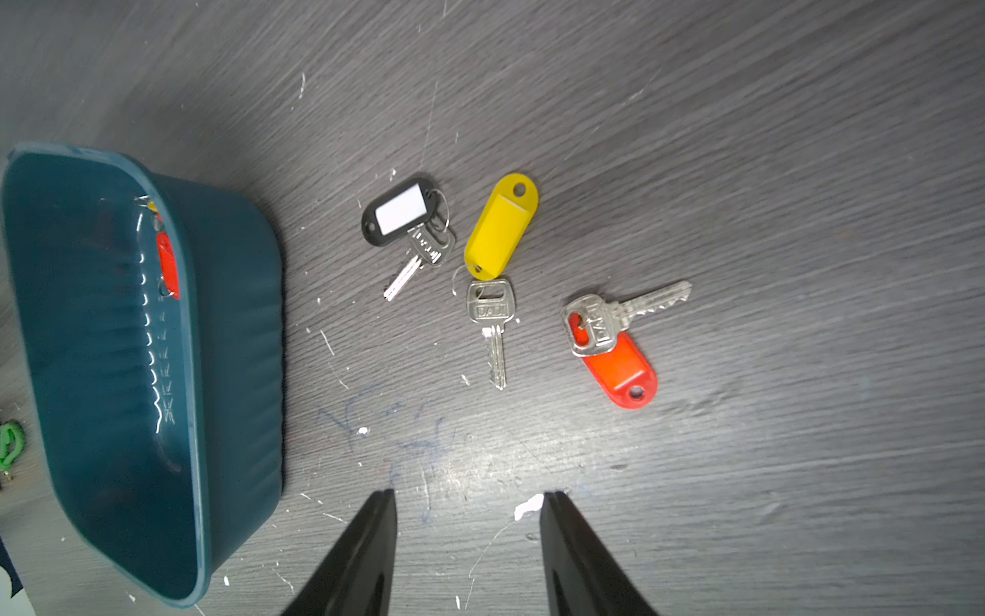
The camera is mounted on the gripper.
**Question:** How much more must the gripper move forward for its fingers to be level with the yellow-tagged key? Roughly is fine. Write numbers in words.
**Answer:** Four inches.

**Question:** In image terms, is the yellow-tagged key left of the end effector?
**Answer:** Nope.

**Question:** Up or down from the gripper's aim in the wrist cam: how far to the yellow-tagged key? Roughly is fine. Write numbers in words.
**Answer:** Up by two inches.

